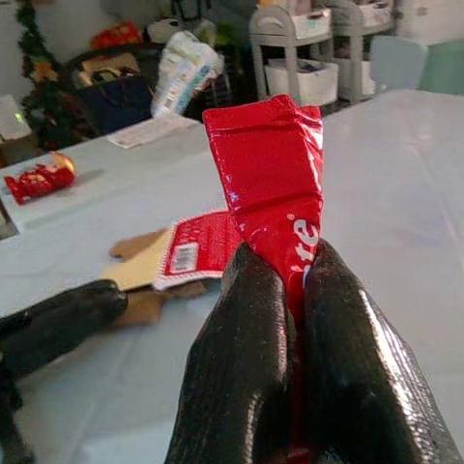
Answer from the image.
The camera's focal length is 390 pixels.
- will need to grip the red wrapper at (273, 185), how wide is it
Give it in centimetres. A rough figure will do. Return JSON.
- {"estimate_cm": 2}
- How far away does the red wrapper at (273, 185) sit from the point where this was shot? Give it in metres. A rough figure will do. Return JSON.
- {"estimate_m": 0.10}
